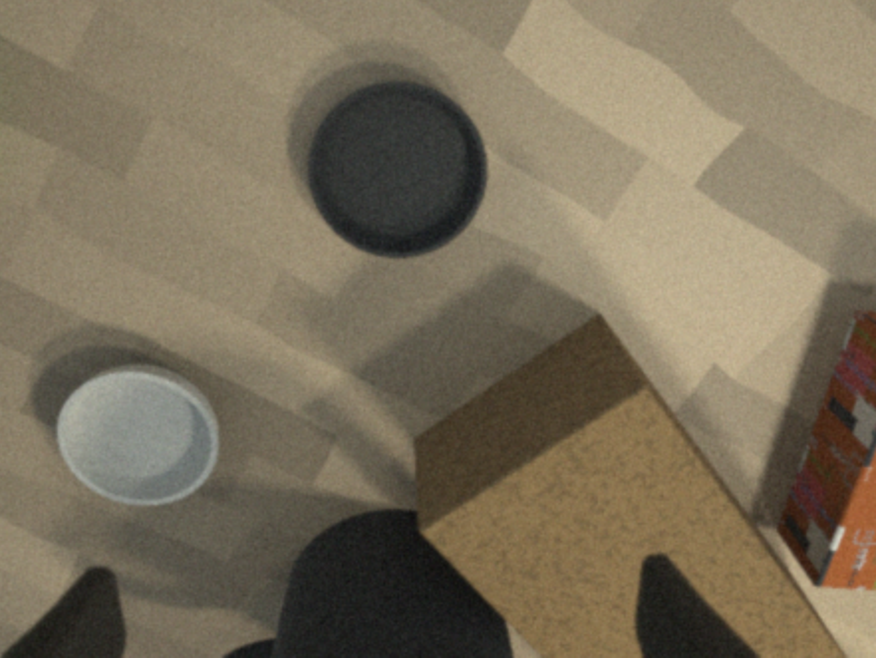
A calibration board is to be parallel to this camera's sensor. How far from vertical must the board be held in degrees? 65
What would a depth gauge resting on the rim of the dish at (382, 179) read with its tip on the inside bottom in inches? 0.3
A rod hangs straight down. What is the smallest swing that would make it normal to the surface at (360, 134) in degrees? 0
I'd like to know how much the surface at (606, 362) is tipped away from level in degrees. 90
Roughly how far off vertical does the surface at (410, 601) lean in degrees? 1
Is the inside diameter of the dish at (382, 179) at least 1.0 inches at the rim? Yes.
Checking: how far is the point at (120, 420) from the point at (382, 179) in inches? 5.5
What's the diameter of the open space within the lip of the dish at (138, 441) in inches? 2.1
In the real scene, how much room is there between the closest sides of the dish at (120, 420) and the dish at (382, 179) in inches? 3.2
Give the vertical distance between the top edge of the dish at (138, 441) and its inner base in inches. 0.4
